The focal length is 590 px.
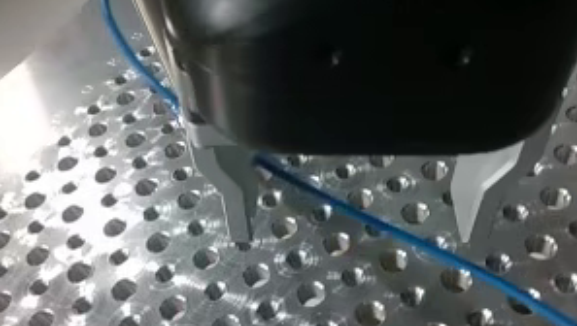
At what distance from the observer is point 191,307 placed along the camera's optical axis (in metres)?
0.189

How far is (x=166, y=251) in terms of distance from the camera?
0.207m

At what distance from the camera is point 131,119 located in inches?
10.21

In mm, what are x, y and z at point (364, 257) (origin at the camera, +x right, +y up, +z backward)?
(24, -30, -188)

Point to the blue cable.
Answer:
(401,233)

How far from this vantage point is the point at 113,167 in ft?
0.787

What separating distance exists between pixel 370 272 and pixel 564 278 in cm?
5.8

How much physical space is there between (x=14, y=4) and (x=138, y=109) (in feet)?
0.452

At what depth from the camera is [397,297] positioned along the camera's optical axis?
0.176m

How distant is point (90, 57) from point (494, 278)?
0.710 feet

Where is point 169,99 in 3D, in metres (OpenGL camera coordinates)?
(-0.050, 0.026, -0.253)

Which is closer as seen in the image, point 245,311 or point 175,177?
point 245,311

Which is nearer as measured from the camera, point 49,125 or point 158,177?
point 158,177

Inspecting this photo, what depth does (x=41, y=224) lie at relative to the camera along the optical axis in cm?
22.6

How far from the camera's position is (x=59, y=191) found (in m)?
0.237

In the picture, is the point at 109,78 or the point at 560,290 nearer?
the point at 560,290

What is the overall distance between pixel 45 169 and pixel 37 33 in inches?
4.13

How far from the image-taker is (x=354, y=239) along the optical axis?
0.635 feet
